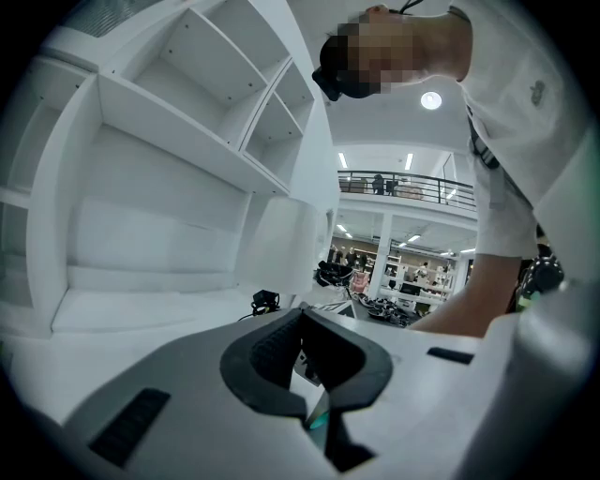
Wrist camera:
closer one? the point at (370,305) / the point at (301,139)

The point at (301,139)

Okay, the point at (213,172) versus the point at (212,224): which one's closer to the camera?

The point at (213,172)

i need the depth for the point at (346,279)
(Unit: centimetres)

133.0 centimeters

closer to camera: the point at (385,127) or the point at (230,305)?

The point at (230,305)

The point at (212,224) and the point at (385,127): distance (centimetres)?

566.2 centimeters

Please estimate how far the point at (230,305) lies from the point at (346,279). (Unit: centimetres)

110.6 centimeters

